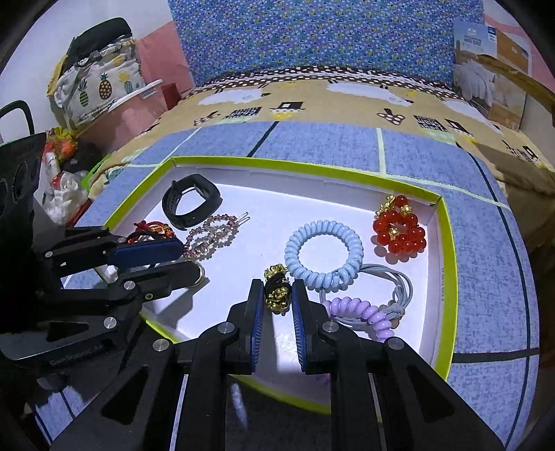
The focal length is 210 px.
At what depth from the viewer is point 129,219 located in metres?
0.19

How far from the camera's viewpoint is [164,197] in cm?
19.5

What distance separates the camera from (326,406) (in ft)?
0.26

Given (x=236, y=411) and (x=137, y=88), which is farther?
(x=137, y=88)

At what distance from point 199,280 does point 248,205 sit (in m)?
0.08

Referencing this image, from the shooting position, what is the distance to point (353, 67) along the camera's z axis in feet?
2.91

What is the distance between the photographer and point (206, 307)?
0.438 ft

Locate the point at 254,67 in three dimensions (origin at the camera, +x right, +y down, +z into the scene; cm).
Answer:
(-12.9, -100.3, 100.6)

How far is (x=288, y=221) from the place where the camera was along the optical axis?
17.1 centimetres

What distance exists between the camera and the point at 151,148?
34.8 cm

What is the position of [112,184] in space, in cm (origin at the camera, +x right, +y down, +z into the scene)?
(-28.6, -8.5, 28.6)

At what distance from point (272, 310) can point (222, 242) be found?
71mm

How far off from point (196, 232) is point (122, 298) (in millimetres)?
91

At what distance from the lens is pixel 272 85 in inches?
30.82

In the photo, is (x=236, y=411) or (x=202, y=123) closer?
(x=236, y=411)

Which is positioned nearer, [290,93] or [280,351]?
[280,351]

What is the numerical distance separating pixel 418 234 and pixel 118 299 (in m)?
0.19

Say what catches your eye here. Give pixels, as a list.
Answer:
- gold ring (200, 278)
- red bead bracelet (399, 231)
- light-blue coil tie (324, 253)
- purple coil tie (364, 312)
- pineapple-print bag (101, 87)
